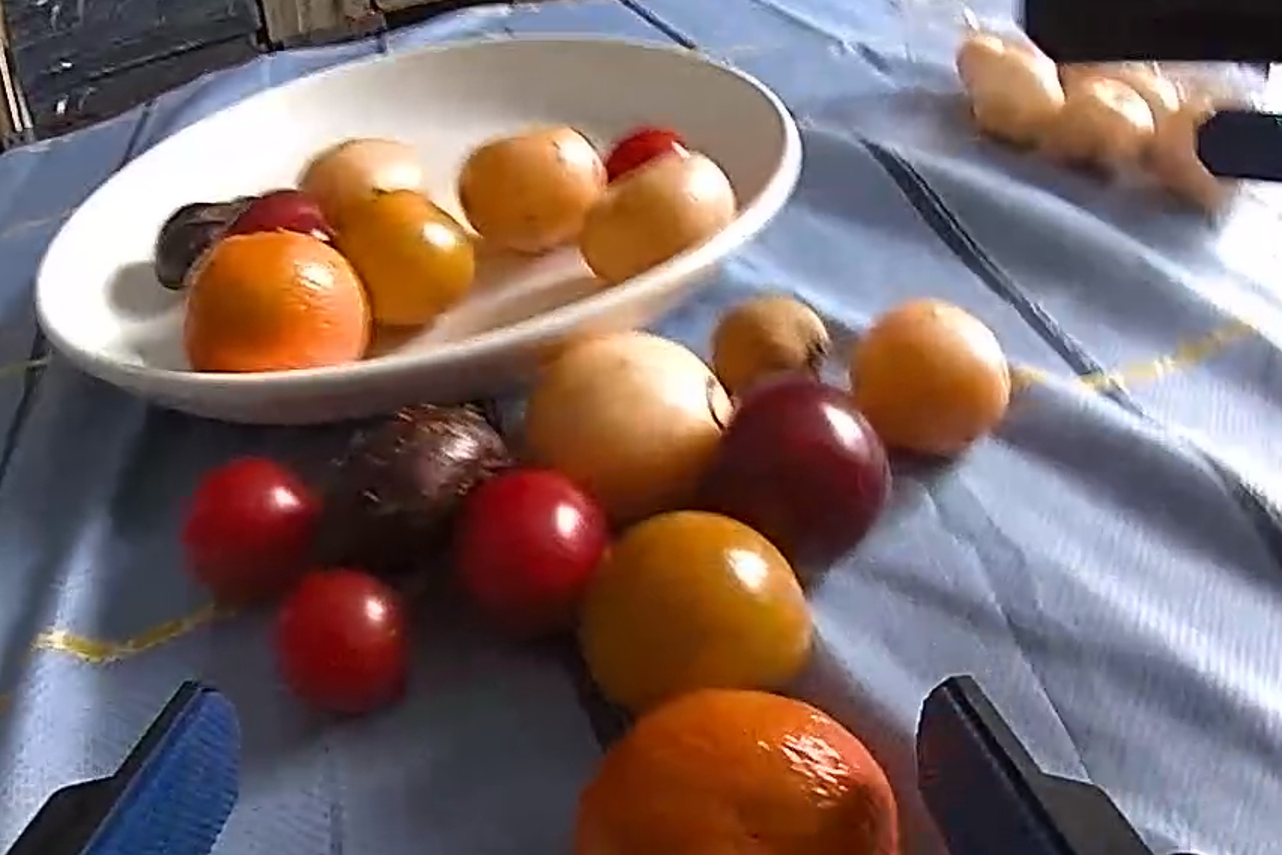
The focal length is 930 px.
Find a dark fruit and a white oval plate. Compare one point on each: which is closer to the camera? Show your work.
Dark fruit: pixel (798, 468), depth ≈ 16.8 cm
White oval plate: pixel (447, 102), depth ≈ 38.6 cm
Comparison: 16.8 < 38.6
Closer to the camera: dark fruit
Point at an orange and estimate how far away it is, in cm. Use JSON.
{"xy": [740, 842], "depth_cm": 11.1}
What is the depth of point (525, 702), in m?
0.171
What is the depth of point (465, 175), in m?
0.269
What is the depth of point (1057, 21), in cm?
11.1
